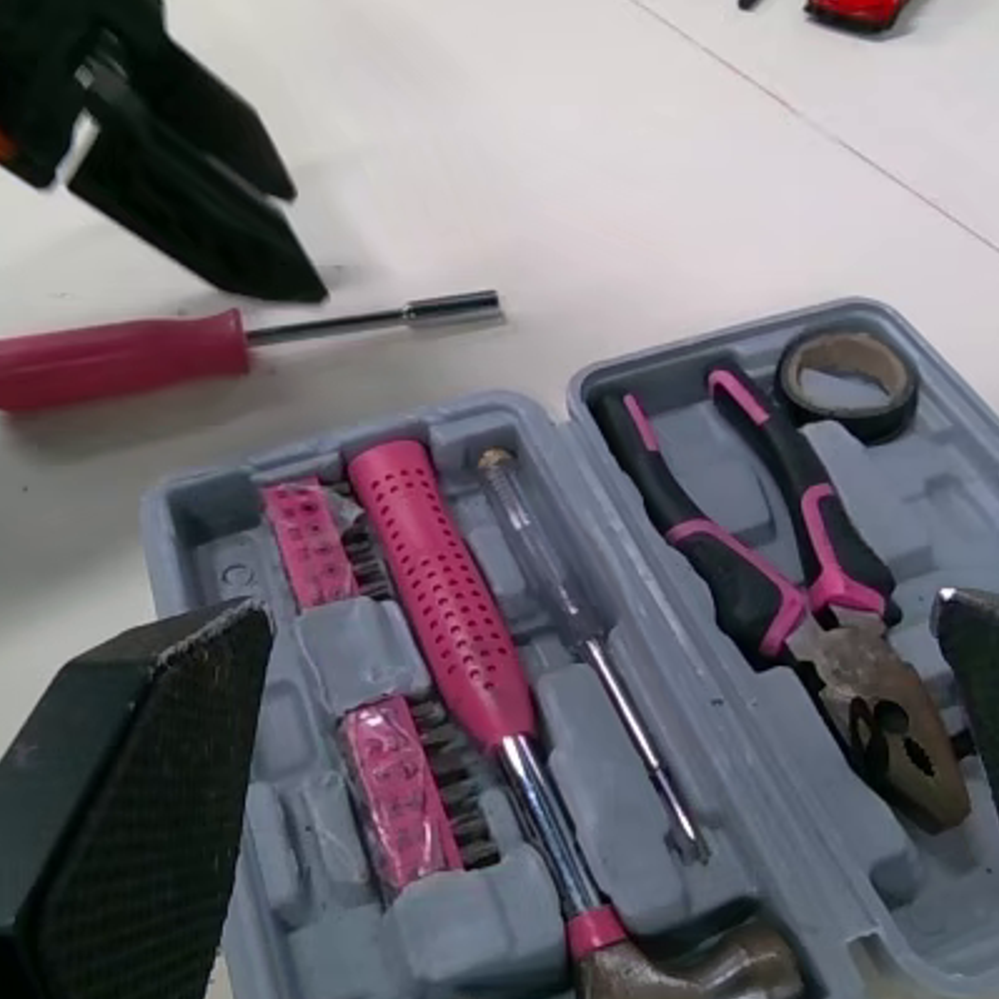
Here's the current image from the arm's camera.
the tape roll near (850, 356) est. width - 4 centimetres
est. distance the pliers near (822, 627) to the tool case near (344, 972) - 14 centimetres
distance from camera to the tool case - 20 centimetres
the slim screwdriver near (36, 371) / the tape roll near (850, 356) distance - 26 centimetres
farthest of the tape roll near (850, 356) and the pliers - The tape roll
